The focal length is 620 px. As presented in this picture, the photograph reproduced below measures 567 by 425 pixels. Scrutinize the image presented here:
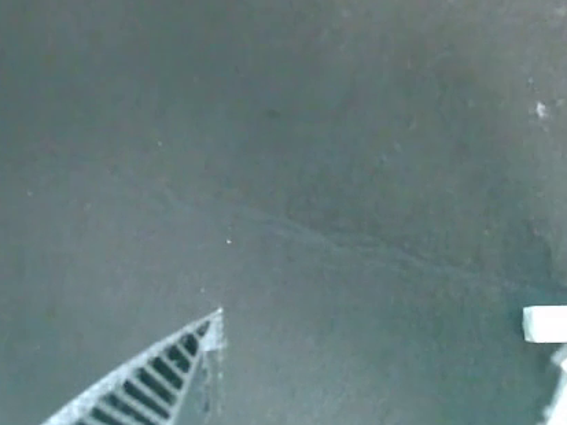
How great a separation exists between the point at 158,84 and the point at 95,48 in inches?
1.71

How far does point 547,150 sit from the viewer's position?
295mm

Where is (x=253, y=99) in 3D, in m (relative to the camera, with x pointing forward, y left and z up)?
(0.329, 0.016, 0.059)

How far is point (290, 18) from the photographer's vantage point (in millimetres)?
338

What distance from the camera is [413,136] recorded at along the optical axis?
30.6cm

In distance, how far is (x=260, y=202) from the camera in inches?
12.26

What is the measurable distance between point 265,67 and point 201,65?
0.04m

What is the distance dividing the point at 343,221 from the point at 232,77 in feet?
0.33

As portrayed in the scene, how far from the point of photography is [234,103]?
33.0 cm

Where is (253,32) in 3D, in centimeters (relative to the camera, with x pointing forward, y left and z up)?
(33.9, 1.6, 9.7)

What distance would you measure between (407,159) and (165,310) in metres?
0.14

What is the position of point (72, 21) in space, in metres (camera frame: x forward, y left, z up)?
(0.355, 0.118, 0.107)

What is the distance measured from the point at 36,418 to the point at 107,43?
20.2cm

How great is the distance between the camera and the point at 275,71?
0.33 metres

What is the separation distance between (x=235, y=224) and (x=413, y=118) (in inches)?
4.02

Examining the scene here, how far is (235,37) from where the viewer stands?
1.115ft

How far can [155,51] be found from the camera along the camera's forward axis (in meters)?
0.34

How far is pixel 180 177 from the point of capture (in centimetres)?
32.0
